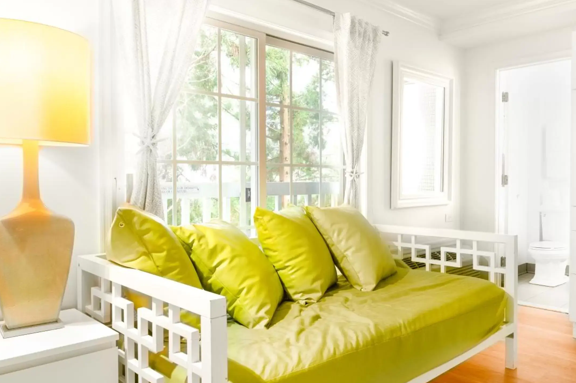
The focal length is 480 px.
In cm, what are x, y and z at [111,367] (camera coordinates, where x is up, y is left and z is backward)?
(-57, 56, -157)

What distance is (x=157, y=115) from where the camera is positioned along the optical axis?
7.43 feet

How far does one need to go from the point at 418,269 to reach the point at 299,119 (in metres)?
1.24

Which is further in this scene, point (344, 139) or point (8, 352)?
point (344, 139)

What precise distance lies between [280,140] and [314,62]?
631 millimetres

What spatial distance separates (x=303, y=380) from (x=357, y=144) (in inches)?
79.6

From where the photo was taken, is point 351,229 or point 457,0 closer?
point 351,229

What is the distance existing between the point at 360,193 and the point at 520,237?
278cm

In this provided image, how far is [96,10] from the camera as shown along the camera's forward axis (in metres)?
2.18

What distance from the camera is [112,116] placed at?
87.7 inches

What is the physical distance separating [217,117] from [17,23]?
1.23 m

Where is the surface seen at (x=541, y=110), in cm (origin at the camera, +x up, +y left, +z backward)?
(90, -283, -511)

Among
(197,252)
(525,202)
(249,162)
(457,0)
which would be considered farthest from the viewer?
(525,202)

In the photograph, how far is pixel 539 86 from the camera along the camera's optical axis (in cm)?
512

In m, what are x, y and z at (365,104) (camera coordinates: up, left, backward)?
(0.60, -0.54, -3.26)

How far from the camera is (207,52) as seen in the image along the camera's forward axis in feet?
8.68

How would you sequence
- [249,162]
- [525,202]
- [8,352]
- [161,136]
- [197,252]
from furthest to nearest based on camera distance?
1. [525,202]
2. [249,162]
3. [161,136]
4. [197,252]
5. [8,352]

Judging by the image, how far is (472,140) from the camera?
14.3ft

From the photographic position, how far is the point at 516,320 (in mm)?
2600

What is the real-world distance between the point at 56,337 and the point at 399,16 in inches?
127

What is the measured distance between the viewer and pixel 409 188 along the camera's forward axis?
12.7 ft

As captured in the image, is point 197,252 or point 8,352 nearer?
point 8,352

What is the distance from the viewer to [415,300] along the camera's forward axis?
2204mm
